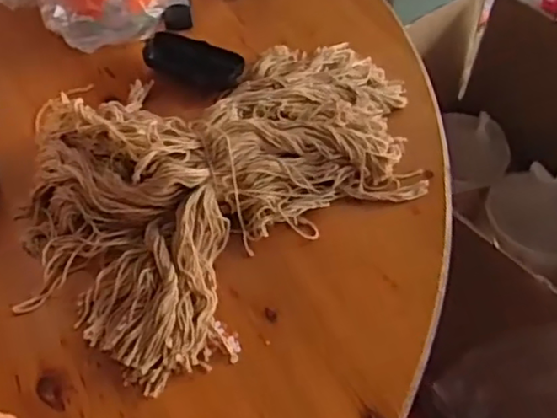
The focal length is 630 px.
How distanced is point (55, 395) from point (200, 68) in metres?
0.381

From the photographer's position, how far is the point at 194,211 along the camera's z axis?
547 millimetres

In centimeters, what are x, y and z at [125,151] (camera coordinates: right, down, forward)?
(-13.7, -5.2, 56.3)

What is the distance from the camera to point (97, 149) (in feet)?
1.883

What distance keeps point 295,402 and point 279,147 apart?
228mm

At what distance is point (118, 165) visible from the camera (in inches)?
22.22

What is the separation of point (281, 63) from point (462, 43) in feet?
1.713

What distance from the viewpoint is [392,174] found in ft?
2.051

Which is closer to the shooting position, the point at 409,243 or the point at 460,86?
the point at 409,243

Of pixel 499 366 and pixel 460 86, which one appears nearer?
pixel 499 366

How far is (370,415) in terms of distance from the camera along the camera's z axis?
1.592 ft

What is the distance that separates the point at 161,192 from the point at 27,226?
133 mm

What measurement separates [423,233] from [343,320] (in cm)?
11.9

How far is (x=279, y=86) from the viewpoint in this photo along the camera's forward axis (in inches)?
25.15

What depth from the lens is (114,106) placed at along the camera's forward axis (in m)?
0.609

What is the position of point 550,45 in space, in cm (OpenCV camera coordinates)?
(44.5, -26.6, 104.4)

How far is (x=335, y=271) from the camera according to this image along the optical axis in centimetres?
56.3

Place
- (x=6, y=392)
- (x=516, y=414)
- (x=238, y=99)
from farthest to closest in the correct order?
(x=516, y=414), (x=238, y=99), (x=6, y=392)

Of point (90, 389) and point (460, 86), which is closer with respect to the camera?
point (90, 389)

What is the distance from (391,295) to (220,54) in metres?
0.326

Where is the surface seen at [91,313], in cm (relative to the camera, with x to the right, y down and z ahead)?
(-15.3, 8.5, 51.6)

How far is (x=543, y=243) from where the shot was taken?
1.029 m

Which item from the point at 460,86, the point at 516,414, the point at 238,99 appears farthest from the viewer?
the point at 460,86
